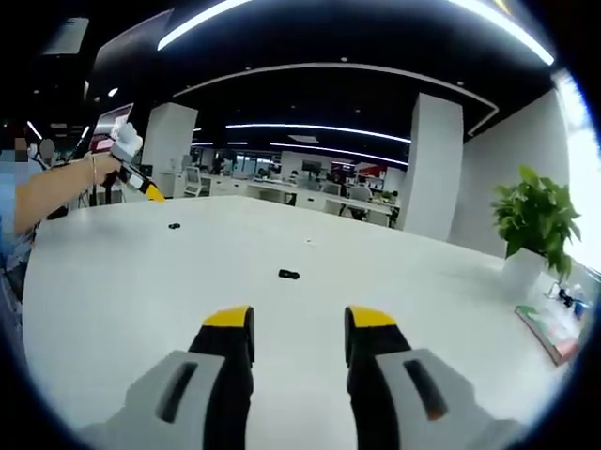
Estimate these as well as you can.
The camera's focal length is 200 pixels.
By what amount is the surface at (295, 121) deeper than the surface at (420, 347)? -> approx. 3.6 m
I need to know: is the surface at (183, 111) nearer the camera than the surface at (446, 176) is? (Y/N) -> N
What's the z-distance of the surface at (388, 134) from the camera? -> approx. 3.3 m
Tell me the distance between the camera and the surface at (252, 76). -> approx. 2.4 m
